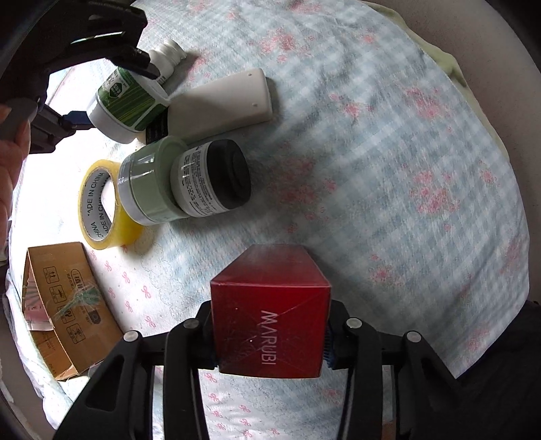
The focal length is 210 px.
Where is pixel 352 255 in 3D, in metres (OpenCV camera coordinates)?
(0.050, 0.015, 0.120)

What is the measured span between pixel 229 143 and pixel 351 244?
3.62 inches

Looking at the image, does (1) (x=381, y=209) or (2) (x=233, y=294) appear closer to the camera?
(2) (x=233, y=294)

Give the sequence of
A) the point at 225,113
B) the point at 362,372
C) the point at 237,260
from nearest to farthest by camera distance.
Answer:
the point at 362,372
the point at 237,260
the point at 225,113

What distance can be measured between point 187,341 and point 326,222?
9.8cm

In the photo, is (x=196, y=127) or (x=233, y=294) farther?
(x=196, y=127)

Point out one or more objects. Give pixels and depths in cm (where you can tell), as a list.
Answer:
- checked bedspread (389, 142): 10.8 cm
- flat cream-white case (223, 102): 11.7 cm
- yellow tape roll (101, 206): 14.9 cm
- open cardboard carton (62, 302)

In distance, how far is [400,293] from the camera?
112 millimetres

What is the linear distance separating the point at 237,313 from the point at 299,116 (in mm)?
122

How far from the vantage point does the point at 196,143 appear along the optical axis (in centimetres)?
13.3

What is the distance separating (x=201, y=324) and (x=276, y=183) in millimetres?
91

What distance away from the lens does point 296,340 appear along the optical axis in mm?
68

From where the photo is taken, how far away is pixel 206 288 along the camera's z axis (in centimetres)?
14.2

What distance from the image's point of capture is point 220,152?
0.314 feet

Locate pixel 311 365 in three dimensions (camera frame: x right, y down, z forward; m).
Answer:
(0.016, 0.052, 0.068)

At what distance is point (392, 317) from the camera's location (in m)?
0.114

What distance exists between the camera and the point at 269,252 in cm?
11.3

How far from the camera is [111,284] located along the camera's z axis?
0.553ft
